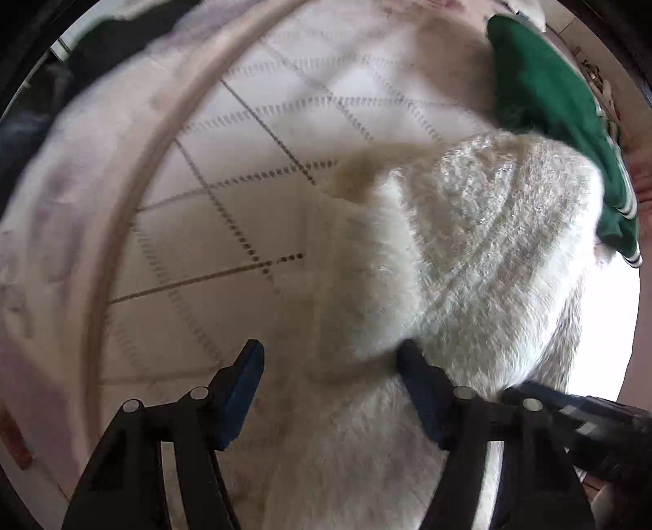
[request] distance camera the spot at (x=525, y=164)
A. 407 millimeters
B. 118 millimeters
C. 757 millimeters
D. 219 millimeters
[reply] B
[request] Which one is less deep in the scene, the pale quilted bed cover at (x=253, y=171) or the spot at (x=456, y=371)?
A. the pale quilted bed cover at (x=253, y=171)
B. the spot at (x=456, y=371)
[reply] B
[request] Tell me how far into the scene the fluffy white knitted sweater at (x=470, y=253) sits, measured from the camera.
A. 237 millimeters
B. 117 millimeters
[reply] B
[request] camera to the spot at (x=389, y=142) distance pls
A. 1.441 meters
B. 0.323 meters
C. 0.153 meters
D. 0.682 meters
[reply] C
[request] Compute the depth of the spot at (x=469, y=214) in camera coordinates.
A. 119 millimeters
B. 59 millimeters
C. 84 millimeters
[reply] A
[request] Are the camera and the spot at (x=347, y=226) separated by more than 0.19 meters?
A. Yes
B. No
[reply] B
